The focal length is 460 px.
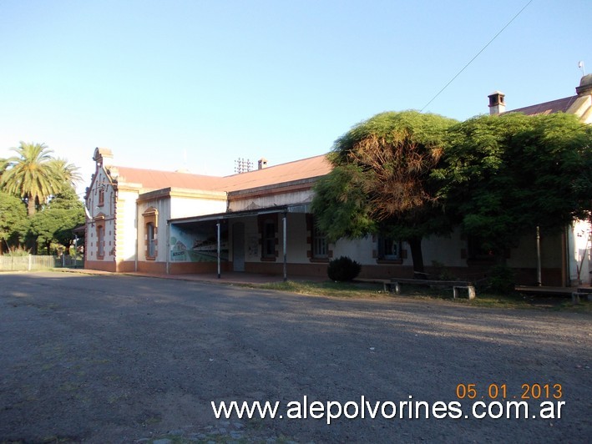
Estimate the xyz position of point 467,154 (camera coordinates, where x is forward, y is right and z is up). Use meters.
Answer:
(12.98, 4.87, 1.91)

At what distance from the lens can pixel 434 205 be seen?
13598 mm

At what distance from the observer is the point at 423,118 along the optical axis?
569 inches

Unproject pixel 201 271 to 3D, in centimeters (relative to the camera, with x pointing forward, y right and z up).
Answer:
(2710, -560, -295)

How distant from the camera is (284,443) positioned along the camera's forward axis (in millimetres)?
3813

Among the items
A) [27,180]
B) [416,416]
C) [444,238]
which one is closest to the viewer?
[416,416]

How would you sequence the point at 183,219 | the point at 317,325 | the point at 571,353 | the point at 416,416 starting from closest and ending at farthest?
the point at 416,416 → the point at 571,353 → the point at 317,325 → the point at 183,219

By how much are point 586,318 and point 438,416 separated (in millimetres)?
6983

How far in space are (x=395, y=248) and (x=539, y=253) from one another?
234 inches

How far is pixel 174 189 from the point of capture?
26.4m

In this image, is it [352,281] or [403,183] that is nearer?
[403,183]

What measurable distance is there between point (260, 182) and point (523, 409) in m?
26.2

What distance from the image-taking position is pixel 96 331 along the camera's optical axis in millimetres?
8699

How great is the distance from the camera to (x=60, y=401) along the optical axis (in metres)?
4.90

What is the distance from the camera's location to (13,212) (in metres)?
45.3

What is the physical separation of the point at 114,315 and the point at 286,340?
522 cm

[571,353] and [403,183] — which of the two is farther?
[403,183]

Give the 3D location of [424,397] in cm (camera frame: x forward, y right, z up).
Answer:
(480, 135, -185)

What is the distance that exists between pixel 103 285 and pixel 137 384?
1519 centimetres

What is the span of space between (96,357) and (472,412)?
16.9 feet

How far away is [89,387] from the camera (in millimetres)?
5323

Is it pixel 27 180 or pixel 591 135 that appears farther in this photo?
pixel 27 180

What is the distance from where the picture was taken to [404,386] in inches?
201
